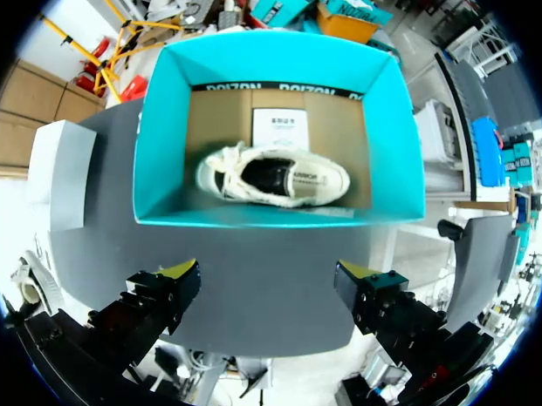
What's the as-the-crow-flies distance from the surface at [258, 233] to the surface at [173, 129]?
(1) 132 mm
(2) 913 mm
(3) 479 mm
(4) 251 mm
(4) 251 mm

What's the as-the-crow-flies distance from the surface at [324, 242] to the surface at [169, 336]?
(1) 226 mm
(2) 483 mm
(2) 483 mm

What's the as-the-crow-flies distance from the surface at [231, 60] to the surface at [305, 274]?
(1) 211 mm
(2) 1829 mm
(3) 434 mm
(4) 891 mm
(3) 434 mm

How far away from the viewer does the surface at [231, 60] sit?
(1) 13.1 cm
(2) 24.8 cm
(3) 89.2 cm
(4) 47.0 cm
(2) 24.8 cm

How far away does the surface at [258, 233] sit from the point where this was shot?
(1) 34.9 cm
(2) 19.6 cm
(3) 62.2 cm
(1) 34.9 cm

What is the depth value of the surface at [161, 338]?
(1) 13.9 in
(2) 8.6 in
(1) 13.9 in

